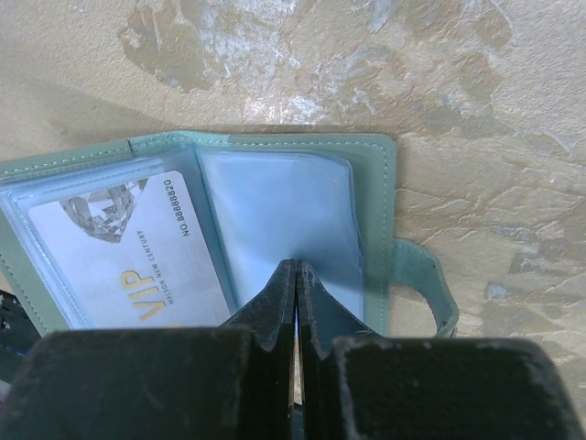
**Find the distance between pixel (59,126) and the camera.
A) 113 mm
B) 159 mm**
B)

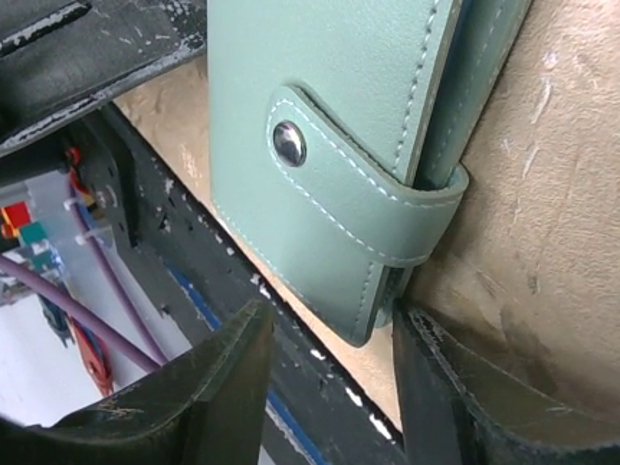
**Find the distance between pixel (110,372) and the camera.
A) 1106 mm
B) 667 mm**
B)

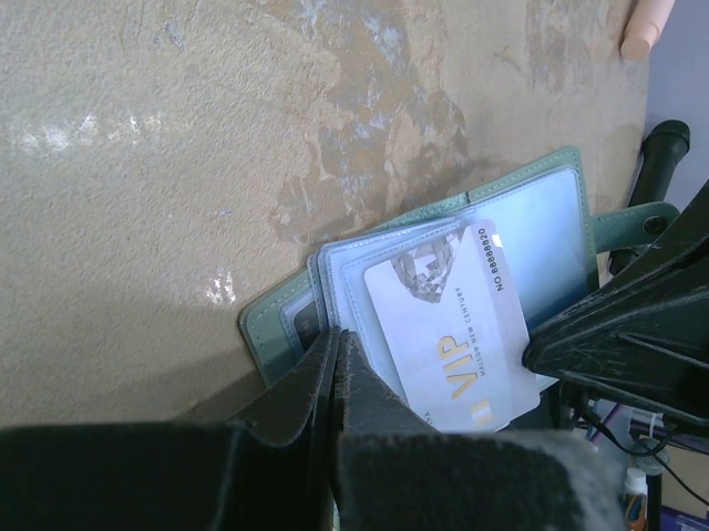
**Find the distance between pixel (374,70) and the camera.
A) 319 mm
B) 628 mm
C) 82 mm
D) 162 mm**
D)

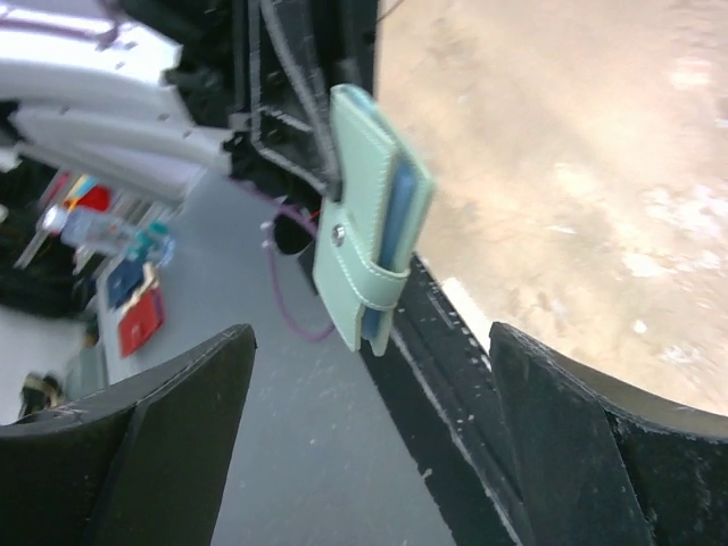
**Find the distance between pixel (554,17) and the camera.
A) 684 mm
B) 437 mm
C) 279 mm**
B)

